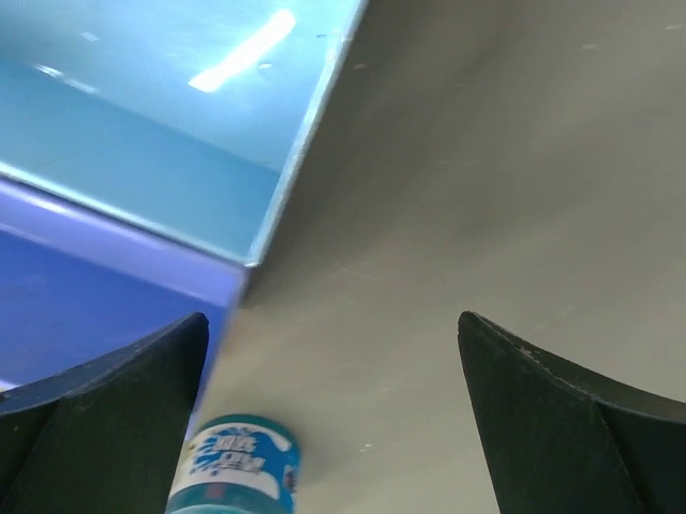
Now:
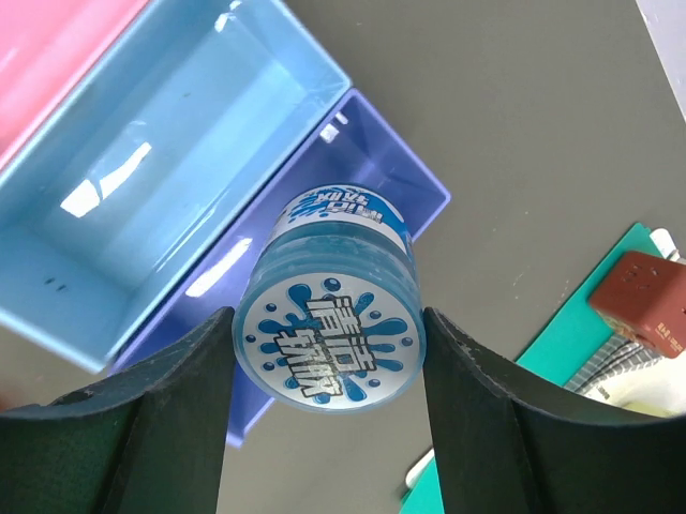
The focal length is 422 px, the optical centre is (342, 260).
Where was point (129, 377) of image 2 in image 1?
on the gripper
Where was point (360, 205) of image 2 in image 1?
moved
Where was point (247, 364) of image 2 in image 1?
moved
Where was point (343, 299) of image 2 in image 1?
out of view
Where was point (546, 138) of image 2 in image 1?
out of view
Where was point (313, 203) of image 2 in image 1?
moved
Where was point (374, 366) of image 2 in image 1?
out of view
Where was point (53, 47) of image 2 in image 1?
out of view
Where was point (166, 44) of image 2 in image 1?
out of view
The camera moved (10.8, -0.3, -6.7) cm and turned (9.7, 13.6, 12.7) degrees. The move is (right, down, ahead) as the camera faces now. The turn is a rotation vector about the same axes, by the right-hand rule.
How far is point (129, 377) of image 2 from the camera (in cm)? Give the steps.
Match in image 1: it moves with the camera, so can't triangulate
Depth ≈ 8.6 cm
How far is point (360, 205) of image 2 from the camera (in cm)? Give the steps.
Match in image 1: it moved, so can't triangulate
Depth ≈ 15.2 cm
